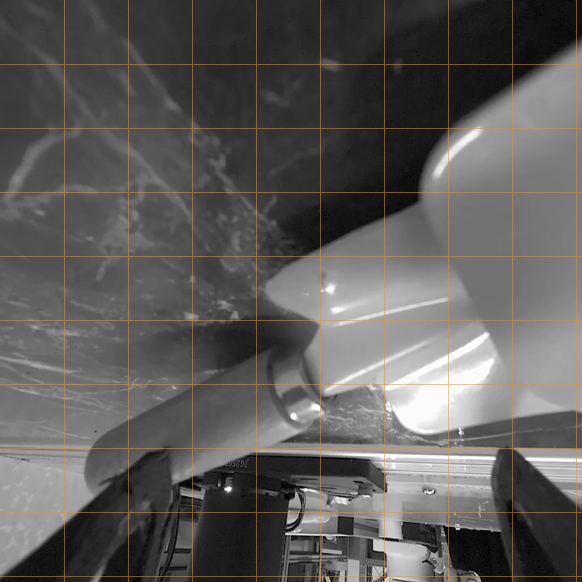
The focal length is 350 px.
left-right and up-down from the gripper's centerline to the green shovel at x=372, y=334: Right: 0.9cm / up: 4.3cm
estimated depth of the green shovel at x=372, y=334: 7.6cm
